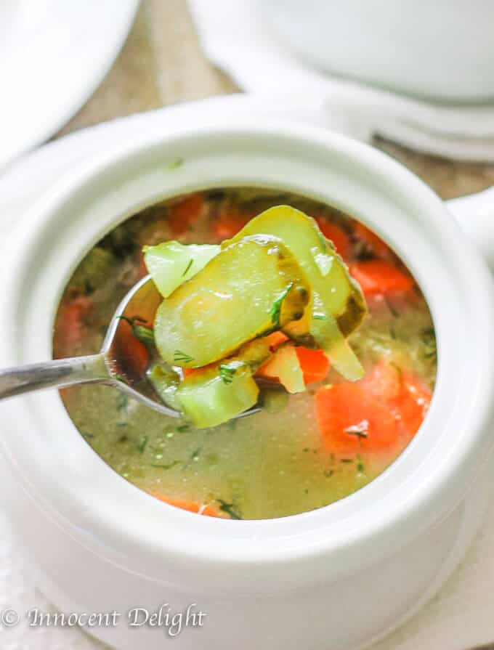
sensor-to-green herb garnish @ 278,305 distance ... 0.285 m.
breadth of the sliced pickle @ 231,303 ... 0.021 m.
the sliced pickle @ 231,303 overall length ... 0.039 m.
